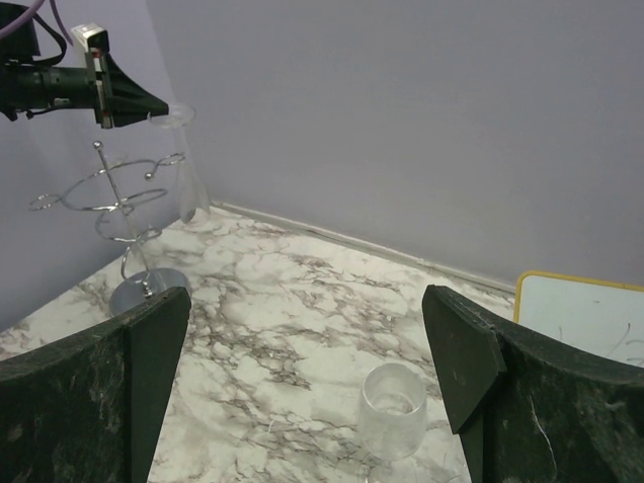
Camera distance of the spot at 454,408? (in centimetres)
11.7
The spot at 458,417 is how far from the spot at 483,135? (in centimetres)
58.9
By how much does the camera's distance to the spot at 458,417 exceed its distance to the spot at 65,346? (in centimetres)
2.5
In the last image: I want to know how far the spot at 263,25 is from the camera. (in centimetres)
71.8
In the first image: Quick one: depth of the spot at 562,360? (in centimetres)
7.6
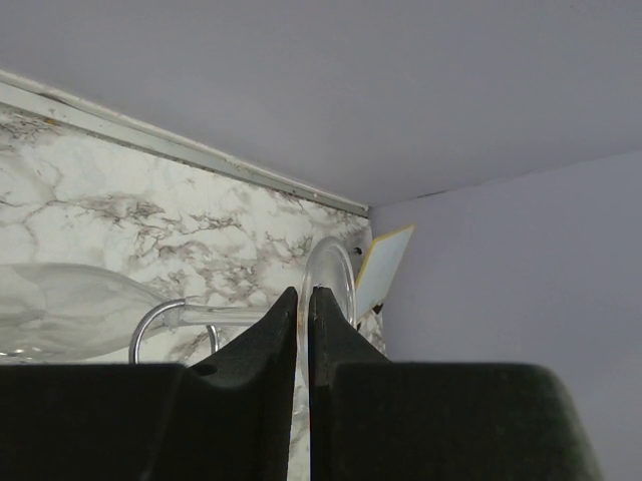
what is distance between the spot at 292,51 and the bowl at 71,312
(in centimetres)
33.0
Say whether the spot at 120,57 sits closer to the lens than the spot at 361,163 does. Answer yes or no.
yes
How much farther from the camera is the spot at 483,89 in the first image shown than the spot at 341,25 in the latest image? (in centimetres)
22.6
